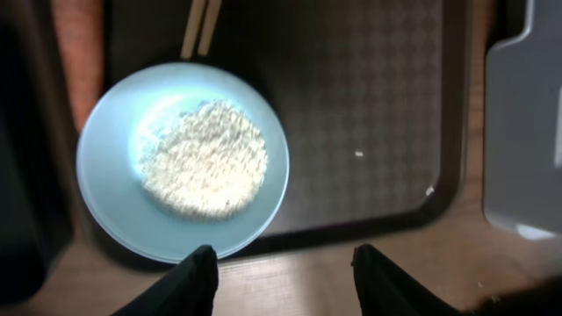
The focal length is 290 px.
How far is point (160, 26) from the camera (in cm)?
19.2
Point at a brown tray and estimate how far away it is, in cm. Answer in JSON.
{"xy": [354, 64], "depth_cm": 22.0}
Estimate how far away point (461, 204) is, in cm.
26.5
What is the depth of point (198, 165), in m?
0.198
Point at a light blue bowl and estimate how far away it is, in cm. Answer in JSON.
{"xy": [164, 91], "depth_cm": 18.4}
